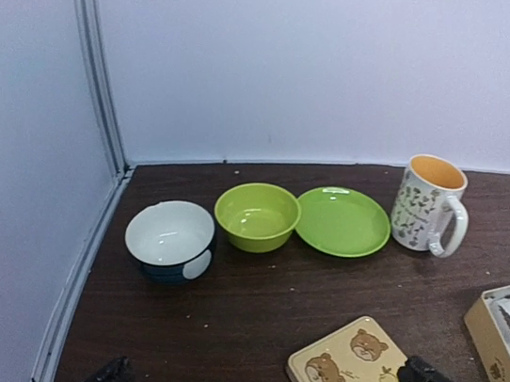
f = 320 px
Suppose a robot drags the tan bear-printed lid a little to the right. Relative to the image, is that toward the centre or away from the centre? Away from the centre.
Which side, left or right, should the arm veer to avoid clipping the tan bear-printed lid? Left.
